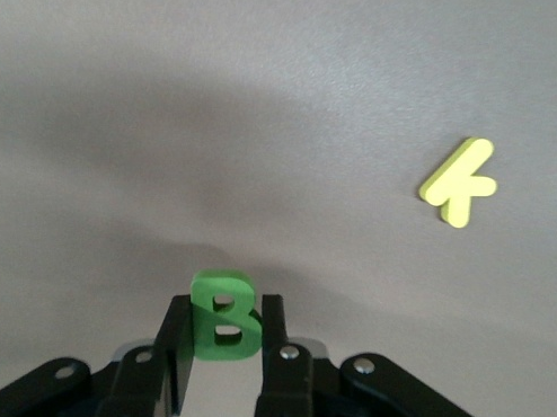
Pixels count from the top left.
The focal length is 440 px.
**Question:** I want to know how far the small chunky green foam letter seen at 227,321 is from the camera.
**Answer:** 14.8 cm

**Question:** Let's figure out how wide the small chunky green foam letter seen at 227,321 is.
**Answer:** 2.2 cm

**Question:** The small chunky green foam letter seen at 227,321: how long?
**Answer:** 3.2 cm

